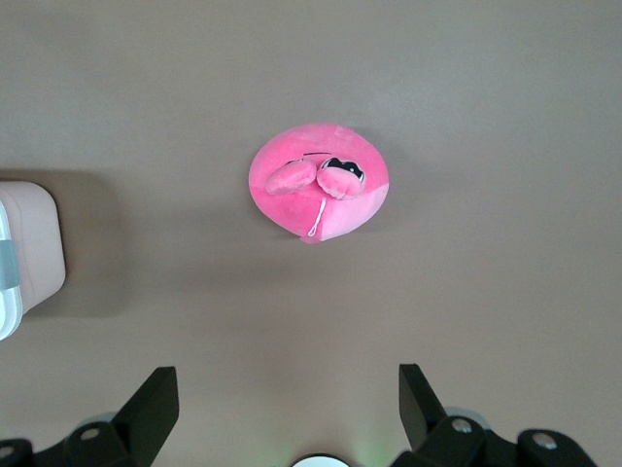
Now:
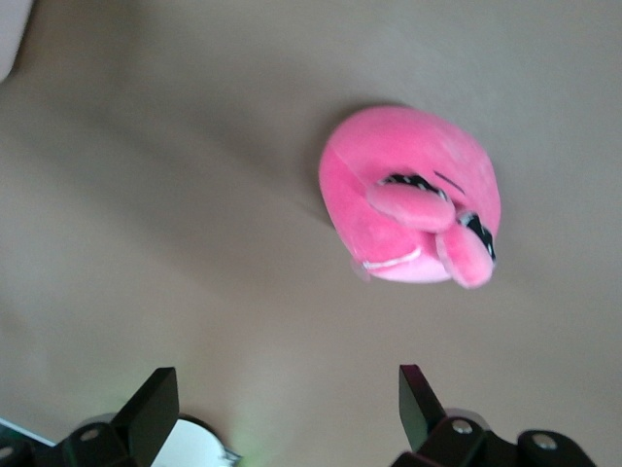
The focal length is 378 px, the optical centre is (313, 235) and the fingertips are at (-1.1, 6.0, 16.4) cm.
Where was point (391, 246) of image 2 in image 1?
[309, 210]
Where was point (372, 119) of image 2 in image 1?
[259, 153]
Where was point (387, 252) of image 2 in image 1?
[311, 215]
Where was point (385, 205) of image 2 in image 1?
[272, 186]
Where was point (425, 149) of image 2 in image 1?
[291, 147]
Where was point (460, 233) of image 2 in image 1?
[324, 172]
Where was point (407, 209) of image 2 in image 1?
[279, 178]
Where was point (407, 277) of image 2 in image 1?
[338, 222]
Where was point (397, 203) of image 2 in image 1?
[274, 179]
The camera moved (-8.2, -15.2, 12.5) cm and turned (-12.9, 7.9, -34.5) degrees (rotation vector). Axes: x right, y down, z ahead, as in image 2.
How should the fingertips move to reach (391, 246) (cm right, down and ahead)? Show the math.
Same point in image 1: (309, 210)
Lens distortion: small
With the camera's turn undone = (309, 210) rotated by (12.9, -7.9, 34.5) degrees = (300, 113)
Disparity in y = 113 - 246 = -133 px
Pixels from centre = 113 - 235 = -122 px
Depth = (focal length · move down - pixels from centre · move ahead) / disparity = (378 · (-15.2) - (-122) · 12.5) / (-133) = (-5745.6 - (-1525)) / (-133) = -4220.6 / (-133) = 31.7 cm
Right of the camera = (x - centre x) · depth / focal length = (391 - 313) · 31.7 / 378 = 6.5 cm
Down from the camera = (y - centre y) · depth / focal length = (246 - 235) · 31.7 / 378 = 0.9 cm
Offset = (right, down, depth) - fingertips = (6.5, 0.9, 31.7) - (-1.1, 6.0, 16.4) = (7.6, -5.1, 15.3) cm
Between the fingers? no
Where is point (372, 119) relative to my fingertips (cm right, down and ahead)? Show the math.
Same point in image 1: (259, 153)
Lens distortion: small
With the camera's turn undone = (259, 153) rotated by (12.9, -7.9, 34.5) degrees = (290, 25)
Disparity in y = 25 - 119 = -94 px
Pixels from centre = 25 - 235 = -210 px
Depth = (focal length · move down - pixels from centre · move ahead) / disparity = (378 · (-15.2) - (-210) · 12.5) / (-94) = (-5745.6 - (-2625)) / (-94) = -3120.6 / (-94) = 33.2 cm
Right of the camera = (x - centre x) · depth / focal length = (372 - 313) · 33.2 / 378 = 5.2 cm
Down from the camera = (y - centre y) · depth / focal length = (119 - 235) · 33.2 / 378 = -10.2 cm
Offset = (right, down, depth) - fingertips = (5.2, -10.2, 33.2) - (-1.1, 6.0, 16.4) = (6.3, -16.2, 16.8) cm
Between the fingers? no
